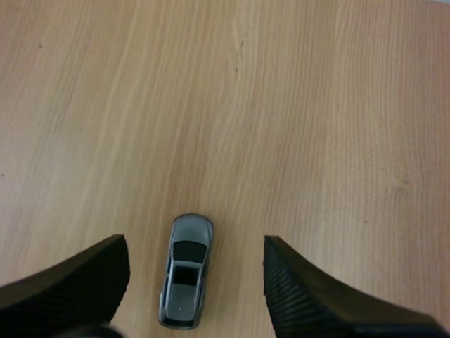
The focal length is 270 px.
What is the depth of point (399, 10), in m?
0.222
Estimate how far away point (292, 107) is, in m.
0.202
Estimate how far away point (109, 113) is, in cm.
19.5
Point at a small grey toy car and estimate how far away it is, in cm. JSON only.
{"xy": [181, 298], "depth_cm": 15.4}
